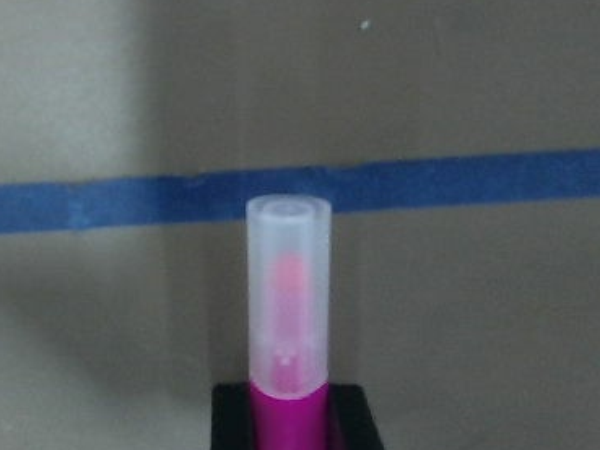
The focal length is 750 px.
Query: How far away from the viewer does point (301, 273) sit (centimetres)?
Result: ~14.7 cm.
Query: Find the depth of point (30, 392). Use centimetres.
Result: ~15.9 cm.
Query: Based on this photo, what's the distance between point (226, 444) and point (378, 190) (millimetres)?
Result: ~56 mm.
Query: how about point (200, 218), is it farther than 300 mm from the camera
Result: Nope.
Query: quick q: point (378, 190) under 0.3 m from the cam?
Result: Yep.
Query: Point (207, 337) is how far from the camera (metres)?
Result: ~0.159 m.
